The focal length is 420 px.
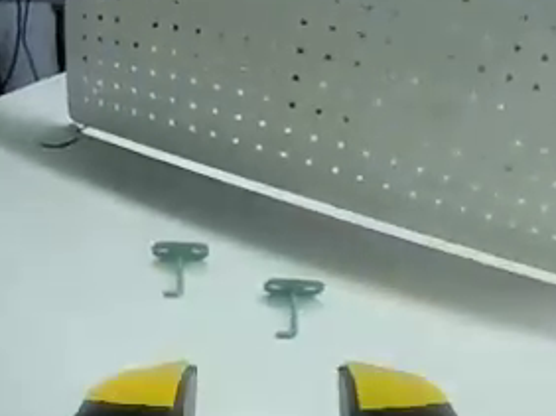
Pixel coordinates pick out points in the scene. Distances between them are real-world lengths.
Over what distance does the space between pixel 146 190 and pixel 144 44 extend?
6.04 inches

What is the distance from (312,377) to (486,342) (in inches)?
5.88

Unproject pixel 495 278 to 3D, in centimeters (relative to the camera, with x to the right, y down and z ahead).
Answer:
(21.1, 7.3, 36.3)

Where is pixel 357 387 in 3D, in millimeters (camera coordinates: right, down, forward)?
(19, 44, 93)

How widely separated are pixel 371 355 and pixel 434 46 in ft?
0.798

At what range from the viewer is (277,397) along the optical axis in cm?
24.3

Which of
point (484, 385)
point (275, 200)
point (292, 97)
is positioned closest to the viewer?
point (484, 385)

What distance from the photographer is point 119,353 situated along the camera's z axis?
0.249 metres

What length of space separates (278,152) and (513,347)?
0.926 feet

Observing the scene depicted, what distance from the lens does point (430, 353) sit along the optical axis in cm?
28.3

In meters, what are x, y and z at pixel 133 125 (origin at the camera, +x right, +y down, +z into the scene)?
(-0.167, -0.094, 0.454)

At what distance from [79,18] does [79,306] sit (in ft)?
1.084

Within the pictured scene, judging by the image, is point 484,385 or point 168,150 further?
point 168,150

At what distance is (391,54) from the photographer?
0.319 m

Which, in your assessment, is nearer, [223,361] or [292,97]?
[223,361]

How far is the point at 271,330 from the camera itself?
0.946ft

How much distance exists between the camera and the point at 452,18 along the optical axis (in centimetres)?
28.6

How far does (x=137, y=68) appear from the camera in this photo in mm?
413

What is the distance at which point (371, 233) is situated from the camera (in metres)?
0.401

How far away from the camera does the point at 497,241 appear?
1.203ft

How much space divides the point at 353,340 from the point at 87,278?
0.205m

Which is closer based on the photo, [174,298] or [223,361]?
[223,361]

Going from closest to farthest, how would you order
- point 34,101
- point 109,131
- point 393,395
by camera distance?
point 393,395, point 109,131, point 34,101
